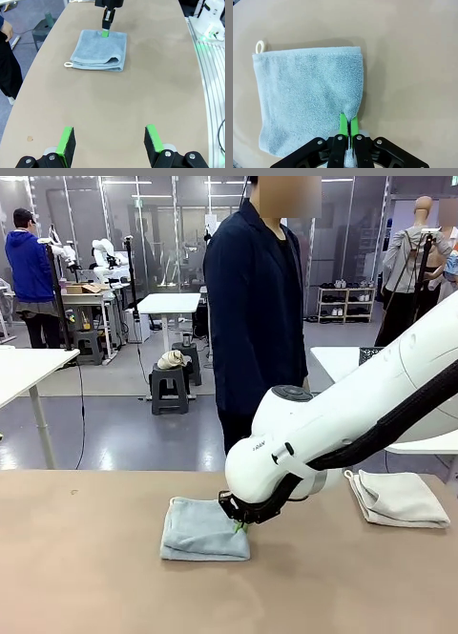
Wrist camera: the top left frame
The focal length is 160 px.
Looking at this photo, is the spot at (70, 103) or the towel at (99, 51) farther from where the picture was taken?
Answer:
towel at (99, 51)
Range to the spot at (74, 30), in m? Just the number.
Answer:
0.616
Would you say the spot at (7, 102) sits under 2.1 metres away from the camera? Yes or no?
Answer:
Yes
what depth is the spot at (32, 26) at
In m, please. Just the number.
Answer:
2.102
How much farther than the spot at (156, 114) is the spot at (207, 99) from the camera, in m? Just the number.
Answer:
0.176
